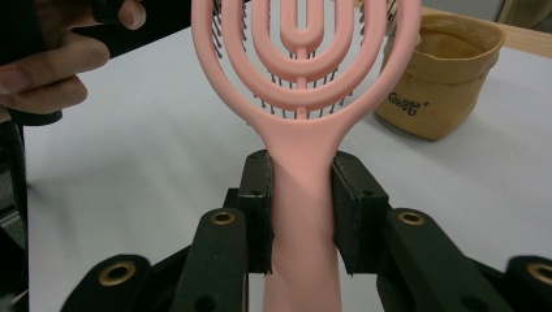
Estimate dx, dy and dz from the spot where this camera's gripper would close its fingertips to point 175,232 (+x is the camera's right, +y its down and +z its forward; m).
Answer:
(-0.087, 0.051, 0.109)

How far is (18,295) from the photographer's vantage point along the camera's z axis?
20.7 cm

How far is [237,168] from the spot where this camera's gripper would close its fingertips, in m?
0.151

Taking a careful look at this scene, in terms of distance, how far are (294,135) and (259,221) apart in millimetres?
28

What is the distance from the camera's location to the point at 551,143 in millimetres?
221

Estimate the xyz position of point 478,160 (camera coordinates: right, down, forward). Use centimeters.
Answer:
(16.0, 0.3, 22.1)

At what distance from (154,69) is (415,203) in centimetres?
39.3

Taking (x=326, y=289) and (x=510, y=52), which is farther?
(x=510, y=52)

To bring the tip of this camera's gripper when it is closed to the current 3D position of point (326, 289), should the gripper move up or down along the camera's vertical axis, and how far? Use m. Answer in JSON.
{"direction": "down", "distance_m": 0.030}

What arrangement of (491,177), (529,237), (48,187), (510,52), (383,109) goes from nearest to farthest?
(529,237) → (491,177) → (383,109) → (48,187) → (510,52)

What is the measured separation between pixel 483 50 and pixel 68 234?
1.192 feet

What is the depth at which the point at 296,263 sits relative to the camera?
0.265ft

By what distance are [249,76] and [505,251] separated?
0.193 m

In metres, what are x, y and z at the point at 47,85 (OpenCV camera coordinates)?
(-0.142, -0.045, 0.175)

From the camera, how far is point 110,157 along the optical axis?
29.6cm

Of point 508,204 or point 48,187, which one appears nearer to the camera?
point 508,204

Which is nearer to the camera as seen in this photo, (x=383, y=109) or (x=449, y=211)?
(x=449, y=211)

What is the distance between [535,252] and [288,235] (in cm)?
18.1

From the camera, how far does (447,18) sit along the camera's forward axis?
8.96 inches

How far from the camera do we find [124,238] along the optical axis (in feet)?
0.738

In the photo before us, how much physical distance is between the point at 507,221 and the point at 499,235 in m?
0.013

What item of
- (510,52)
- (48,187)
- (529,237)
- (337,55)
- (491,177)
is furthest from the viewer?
(510,52)

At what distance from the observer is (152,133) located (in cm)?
31.4

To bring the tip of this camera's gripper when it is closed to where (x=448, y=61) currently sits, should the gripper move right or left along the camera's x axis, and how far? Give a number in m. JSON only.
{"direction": "right", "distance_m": 0.107}

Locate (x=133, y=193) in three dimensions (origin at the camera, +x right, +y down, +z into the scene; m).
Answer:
(-0.129, 0.033, 0.257)

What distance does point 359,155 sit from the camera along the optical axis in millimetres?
244

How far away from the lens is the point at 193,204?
237 mm
